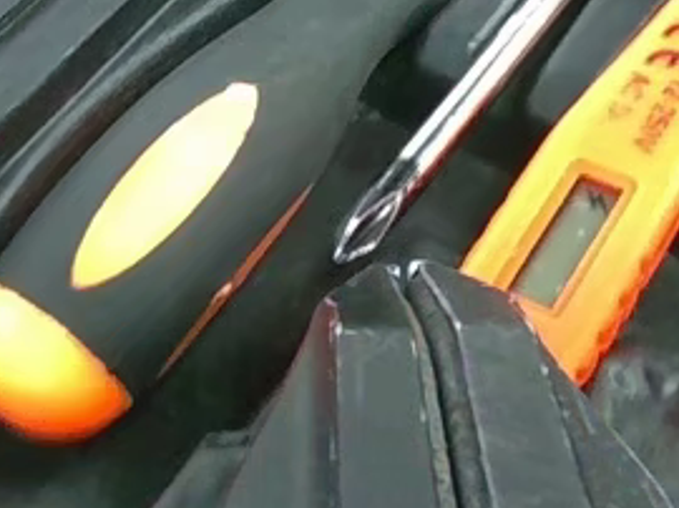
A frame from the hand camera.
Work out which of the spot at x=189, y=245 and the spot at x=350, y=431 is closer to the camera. spot at x=350, y=431
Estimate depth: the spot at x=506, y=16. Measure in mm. 132
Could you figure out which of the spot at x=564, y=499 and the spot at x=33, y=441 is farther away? spot at x=33, y=441
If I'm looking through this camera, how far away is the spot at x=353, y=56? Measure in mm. 125
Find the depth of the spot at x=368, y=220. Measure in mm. 120
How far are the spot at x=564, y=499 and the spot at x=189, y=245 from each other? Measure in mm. 58
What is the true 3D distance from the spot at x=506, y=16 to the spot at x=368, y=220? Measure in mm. 35
